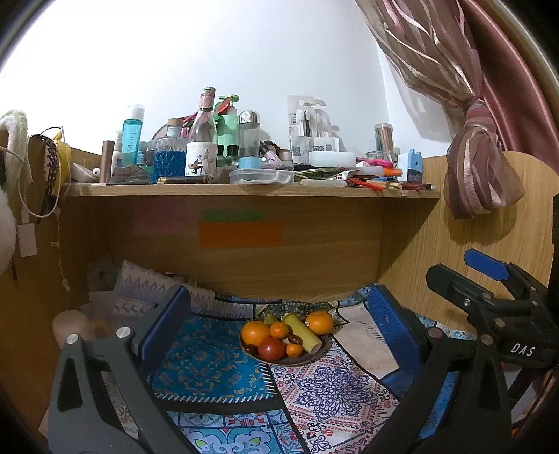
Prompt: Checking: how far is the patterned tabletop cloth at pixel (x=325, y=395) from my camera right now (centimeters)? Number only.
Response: 27.0

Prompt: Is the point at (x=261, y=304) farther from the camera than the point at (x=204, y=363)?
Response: yes

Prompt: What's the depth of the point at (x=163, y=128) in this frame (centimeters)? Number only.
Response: 41.8

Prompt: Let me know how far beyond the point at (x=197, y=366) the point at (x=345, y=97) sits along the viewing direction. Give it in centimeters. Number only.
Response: 21.3

